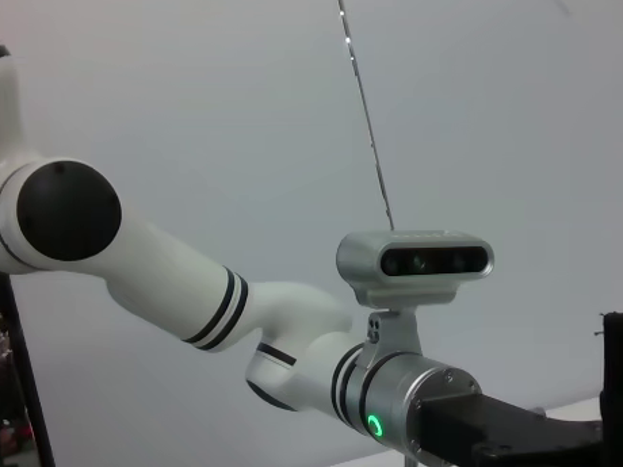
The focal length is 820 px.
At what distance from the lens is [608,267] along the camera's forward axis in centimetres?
86.8

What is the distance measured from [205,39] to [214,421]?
1.294 feet

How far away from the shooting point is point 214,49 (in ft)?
2.76

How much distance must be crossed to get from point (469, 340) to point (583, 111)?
0.894 ft

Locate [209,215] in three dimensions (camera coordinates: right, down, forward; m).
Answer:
(-0.105, -0.018, 0.852)

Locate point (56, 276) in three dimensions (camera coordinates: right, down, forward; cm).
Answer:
(-25.8, 4.3, 85.6)

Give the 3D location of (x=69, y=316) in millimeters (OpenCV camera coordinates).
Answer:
(-244, 83, 858)

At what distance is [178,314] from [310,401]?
10.8cm

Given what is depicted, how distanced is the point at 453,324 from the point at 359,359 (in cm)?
35.6

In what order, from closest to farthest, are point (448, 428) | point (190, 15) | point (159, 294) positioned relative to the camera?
point (448, 428), point (159, 294), point (190, 15)

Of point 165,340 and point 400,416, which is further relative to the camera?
point 165,340

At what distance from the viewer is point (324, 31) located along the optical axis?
0.84 metres

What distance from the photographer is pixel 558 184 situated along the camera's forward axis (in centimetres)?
86.1

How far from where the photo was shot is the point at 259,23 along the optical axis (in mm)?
842

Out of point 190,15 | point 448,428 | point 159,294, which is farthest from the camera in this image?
point 190,15

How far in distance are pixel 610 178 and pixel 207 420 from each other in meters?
0.50

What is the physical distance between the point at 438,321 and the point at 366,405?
14.89 inches

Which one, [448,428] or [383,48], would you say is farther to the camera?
[383,48]

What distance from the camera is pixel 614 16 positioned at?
2.787ft

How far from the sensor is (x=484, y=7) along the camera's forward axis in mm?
847

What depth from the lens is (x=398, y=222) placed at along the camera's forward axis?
0.86 m

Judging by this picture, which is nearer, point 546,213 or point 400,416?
point 400,416

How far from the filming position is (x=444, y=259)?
50.3cm
